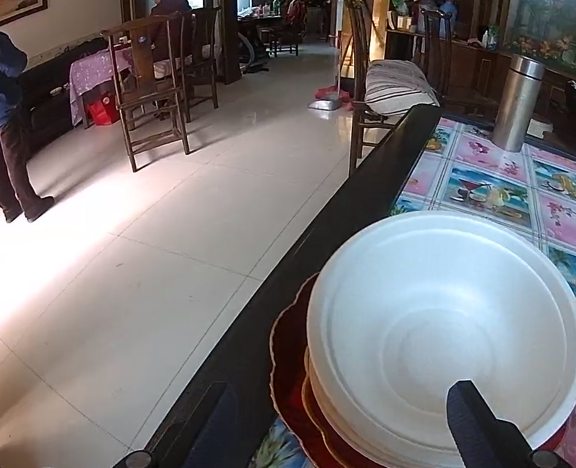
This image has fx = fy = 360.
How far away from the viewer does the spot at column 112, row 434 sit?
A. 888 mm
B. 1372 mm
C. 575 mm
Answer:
A
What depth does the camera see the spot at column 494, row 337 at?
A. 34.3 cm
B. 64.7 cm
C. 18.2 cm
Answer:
C
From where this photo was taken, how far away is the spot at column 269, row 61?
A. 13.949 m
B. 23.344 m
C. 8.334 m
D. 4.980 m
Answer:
D
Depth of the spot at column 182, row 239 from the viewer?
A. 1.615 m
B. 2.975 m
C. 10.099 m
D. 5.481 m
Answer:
A
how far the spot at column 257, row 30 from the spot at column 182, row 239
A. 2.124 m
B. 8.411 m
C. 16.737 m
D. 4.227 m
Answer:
D
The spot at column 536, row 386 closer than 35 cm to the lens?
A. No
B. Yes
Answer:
B
